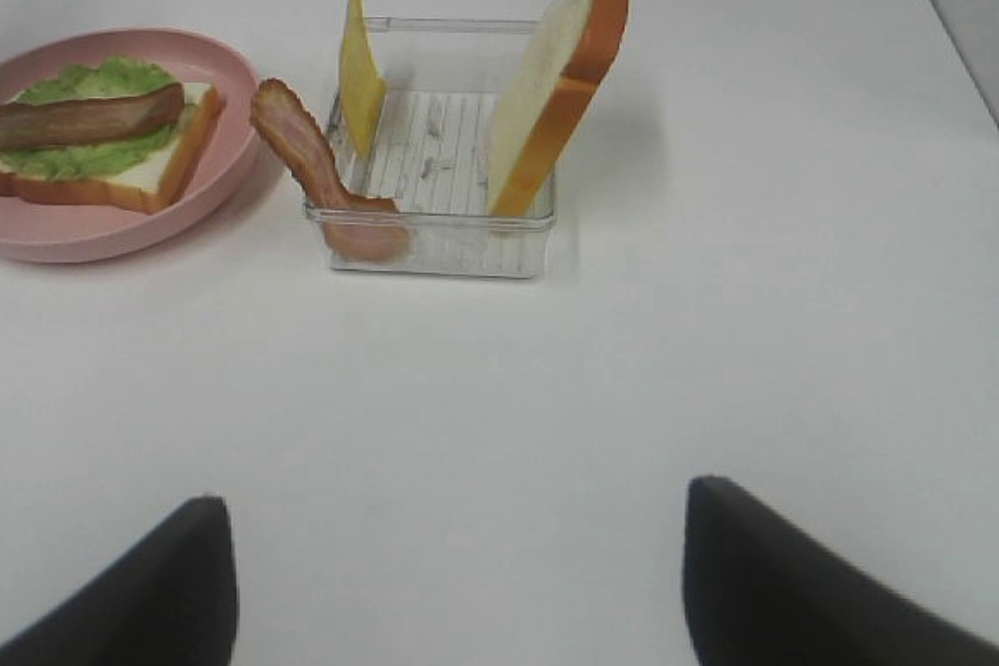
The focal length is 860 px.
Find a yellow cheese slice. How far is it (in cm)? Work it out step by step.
Location: (361, 81)
Edge pixels: (363, 7), (363, 157)
Size in the image = 157 − 7 = 150 px
Physical size ≈ 9.2 cm
Depth = focal length × physical size / size in the image = 860 × 9.2 / 150 = 52.7 cm
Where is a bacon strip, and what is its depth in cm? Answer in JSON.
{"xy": [95, 119], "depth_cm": 53.0}
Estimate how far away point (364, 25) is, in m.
0.564
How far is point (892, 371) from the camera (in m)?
0.431
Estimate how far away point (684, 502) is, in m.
0.388
